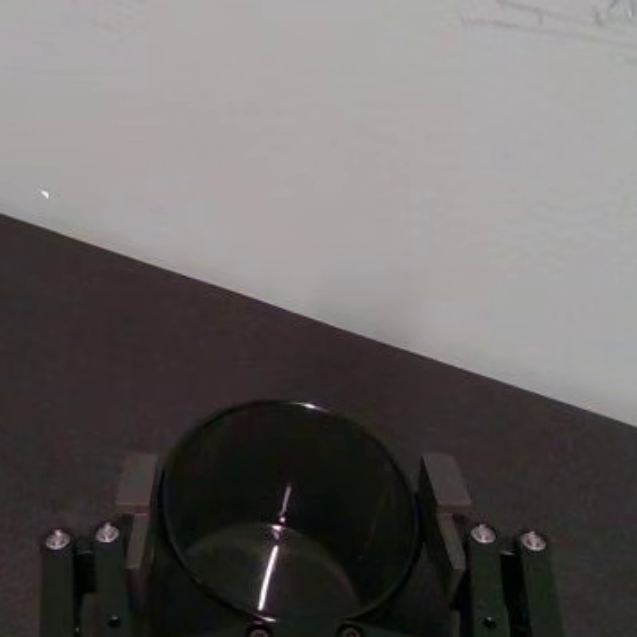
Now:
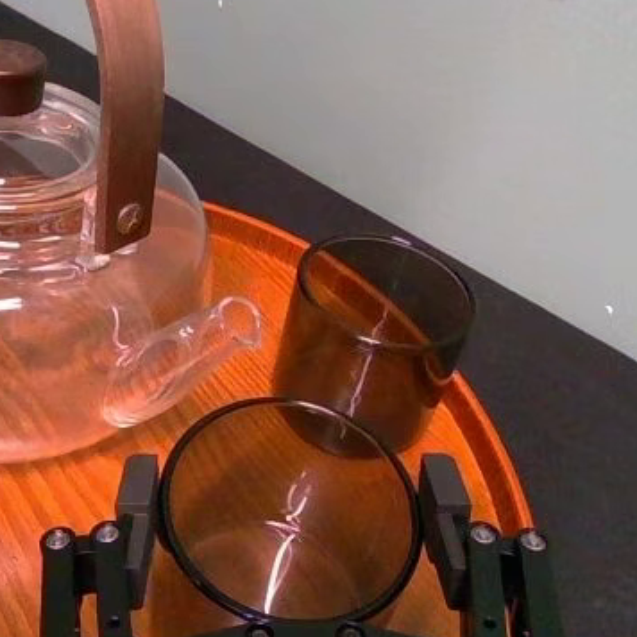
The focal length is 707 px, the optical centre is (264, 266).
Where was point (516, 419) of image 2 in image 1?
out of view
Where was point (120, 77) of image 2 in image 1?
out of view
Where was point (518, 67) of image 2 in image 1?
out of view
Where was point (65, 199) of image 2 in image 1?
out of view
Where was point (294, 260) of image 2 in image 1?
out of view
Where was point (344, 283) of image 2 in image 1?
out of view
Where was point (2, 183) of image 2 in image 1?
out of view
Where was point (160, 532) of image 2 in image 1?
on the gripper
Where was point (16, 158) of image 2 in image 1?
out of view
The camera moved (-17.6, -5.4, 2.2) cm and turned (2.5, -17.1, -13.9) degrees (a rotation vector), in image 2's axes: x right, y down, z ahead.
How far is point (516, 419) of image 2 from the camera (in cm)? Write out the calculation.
In image 1: out of view, so can't triangulate
Depth by eye: about 30.5 cm
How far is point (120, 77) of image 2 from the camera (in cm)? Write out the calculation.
In image 1: out of view, so can't triangulate
Depth by eye: about 17.5 cm
